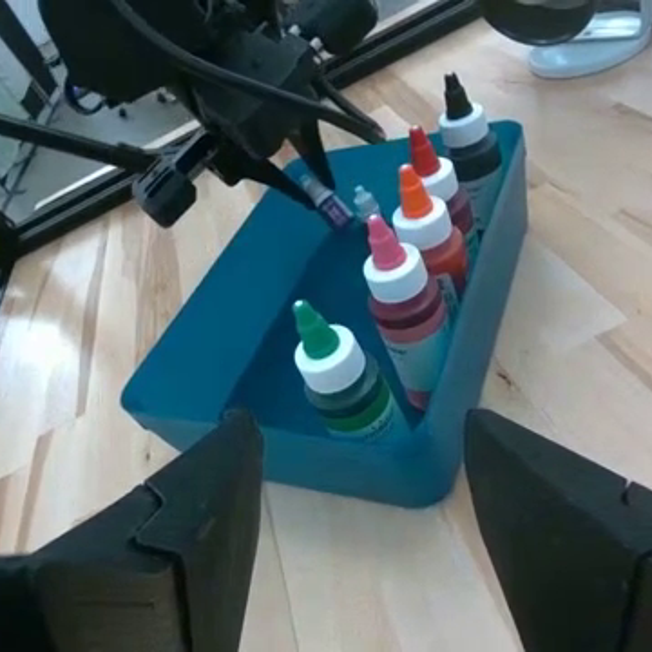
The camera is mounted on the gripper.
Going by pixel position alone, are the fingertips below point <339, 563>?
No.

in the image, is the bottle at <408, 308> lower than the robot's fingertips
No.

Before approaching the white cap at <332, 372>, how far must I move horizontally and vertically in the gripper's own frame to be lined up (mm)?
It's 1 mm to the left and 46 mm down in the gripper's frame.

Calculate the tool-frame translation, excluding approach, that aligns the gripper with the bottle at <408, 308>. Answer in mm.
The sideways and vertical offset from the gripper's axis to the bottle at <408, 308> is 35 mm to the right and 31 mm down.

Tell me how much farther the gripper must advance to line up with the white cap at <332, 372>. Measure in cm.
Approximately 12.5 cm.

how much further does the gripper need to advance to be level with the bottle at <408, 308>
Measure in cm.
About 16.3 cm along the axis.

